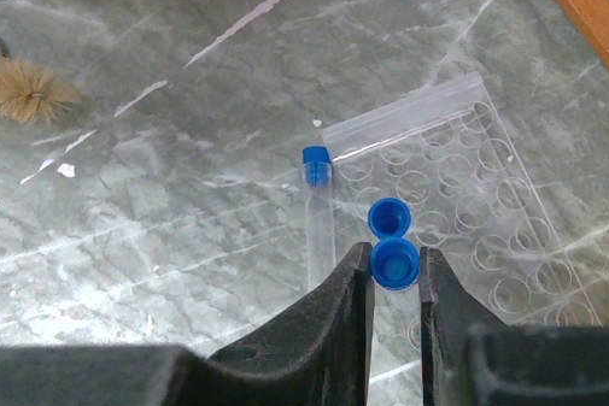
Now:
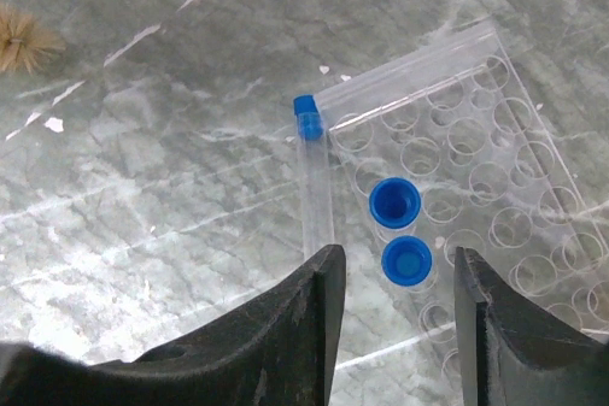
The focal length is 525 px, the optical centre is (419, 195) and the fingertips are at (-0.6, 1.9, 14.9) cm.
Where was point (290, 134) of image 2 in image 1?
[285, 181]
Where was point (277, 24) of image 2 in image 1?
[275, 81]
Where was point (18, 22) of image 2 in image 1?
[40, 78]
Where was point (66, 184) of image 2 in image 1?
[76, 226]
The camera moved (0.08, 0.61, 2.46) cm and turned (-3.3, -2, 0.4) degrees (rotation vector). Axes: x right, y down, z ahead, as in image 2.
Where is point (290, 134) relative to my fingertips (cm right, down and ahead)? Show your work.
Same point in image 1: (285, 181)
Lens distortion: small
Corrected for the turn = (285, 181) rotated by (3.3, 2, -0.4) degrees = (304, 152)
Disparity in y = 152 - 134 = 18 px
Pixels from centre = 152 - 195 = -43 px
Depth = (focal length * move down - pixels from centre * move ahead) / disparity = (525 * 0.61 - (-43) * 2.46) / 18 = (320.25 - (-105.78)) / 18 = 426.03 / 18 = 23.7 cm
Right of the camera = (x - centre x) * depth / focal length = (290 - 419) * 23.7 / 525 = -5.8 cm
Down from the camera = (y - centre y) * depth / focal length = (134 - 195) * 23.7 / 525 = -2.8 cm
Offset = (right, down, depth) - fingertips = (-5.8, -2.8, 23.7) - (-0.6, 1.9, 14.9) = (-5.2, -4.7, 8.8) cm
Between the fingers? no
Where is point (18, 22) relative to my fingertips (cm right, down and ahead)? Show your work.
Same point in image 1: (40, 78)
Lens distortion: small
Corrected for the turn = (40, 78) rotated by (3.3, 2, -0.4) degrees = (61, 52)
Disparity in x = 61 - 18 = 43 px
Pixels from centre = 61 - 419 = -358 px
Depth = (focal length * move right - pixels from centre * move ahead) / disparity = (525 * 0.08 - (-358) * 2.46) / 43 = (42 - (-880.68)) / 43 = 922.68 / 43 = 21.5 cm
Right of the camera ≈ -16.7 cm
Down from the camera ≈ -7.2 cm
Offset = (right, down, depth) - fingertips = (-16.7, -7.2, 21.5) - (-0.6, 1.9, 14.9) = (-16.1, -9.1, 6.6) cm
Between the fingers? no
